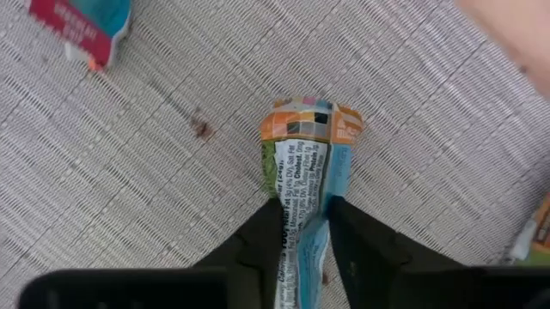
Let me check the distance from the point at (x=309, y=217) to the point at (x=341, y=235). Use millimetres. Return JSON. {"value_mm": 14}
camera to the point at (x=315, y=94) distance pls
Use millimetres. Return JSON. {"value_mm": 124}
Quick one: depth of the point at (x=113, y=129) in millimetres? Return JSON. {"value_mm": 124}
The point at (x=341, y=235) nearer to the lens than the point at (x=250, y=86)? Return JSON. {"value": true}
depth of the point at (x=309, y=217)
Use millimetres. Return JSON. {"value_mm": 98}
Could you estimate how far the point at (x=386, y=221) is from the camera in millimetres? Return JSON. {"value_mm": 134}
